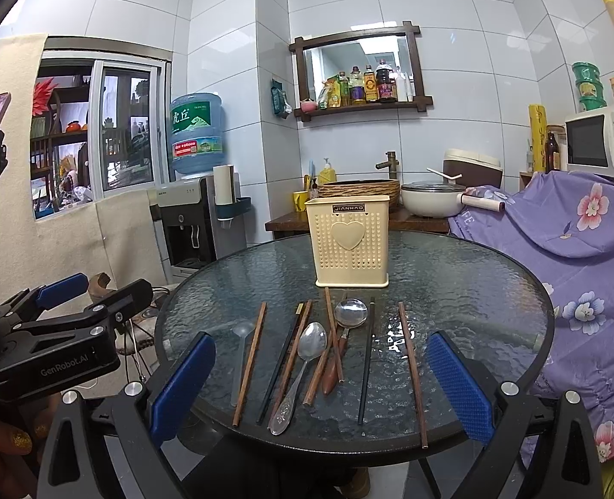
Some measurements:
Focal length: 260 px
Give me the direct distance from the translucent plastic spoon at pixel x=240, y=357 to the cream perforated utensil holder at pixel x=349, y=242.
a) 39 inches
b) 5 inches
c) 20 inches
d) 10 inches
d)
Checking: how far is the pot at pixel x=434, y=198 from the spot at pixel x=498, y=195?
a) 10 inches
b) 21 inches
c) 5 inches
a)
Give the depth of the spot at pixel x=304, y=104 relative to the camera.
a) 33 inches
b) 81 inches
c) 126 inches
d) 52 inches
d)
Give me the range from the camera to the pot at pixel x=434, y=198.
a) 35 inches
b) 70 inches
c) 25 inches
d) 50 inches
a)
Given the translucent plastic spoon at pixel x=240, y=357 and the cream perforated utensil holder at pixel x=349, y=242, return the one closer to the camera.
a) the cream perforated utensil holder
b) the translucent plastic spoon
b)
